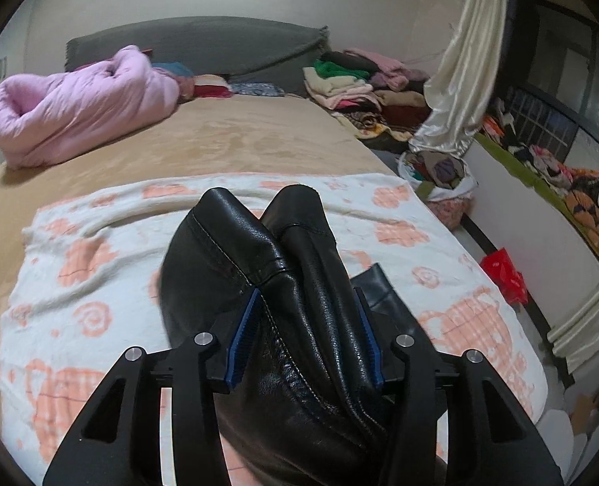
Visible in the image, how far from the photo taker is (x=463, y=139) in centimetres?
138.1

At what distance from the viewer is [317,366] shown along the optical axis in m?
0.08

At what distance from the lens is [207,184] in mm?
492

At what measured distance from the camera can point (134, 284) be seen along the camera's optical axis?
1.000 feet

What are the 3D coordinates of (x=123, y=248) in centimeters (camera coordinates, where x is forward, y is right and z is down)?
(33.8, -30.3, 1.1)

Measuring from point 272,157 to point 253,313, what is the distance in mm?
661

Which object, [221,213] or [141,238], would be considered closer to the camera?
[221,213]

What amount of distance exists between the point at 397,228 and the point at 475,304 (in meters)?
0.25

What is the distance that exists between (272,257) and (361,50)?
2017 millimetres

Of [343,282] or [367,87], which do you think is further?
[367,87]

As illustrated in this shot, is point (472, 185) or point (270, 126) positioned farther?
point (472, 185)

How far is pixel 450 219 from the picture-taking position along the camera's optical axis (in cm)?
137.5

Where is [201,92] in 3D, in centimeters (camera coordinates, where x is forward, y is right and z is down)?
(117.5, -60.1, -90.7)

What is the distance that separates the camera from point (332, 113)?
1382 millimetres

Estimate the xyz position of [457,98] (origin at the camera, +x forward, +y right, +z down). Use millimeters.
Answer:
(1197, 1101, -998)

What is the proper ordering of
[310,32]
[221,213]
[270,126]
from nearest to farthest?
[221,213]
[270,126]
[310,32]

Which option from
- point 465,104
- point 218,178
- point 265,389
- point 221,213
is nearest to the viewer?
point 265,389

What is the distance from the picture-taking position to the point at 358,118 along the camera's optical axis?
4.465 feet

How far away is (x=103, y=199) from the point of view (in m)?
0.39

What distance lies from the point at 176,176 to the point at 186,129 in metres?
0.38

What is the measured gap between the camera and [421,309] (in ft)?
1.22

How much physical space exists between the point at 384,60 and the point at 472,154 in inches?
37.57

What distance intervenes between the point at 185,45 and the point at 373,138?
4.991 ft
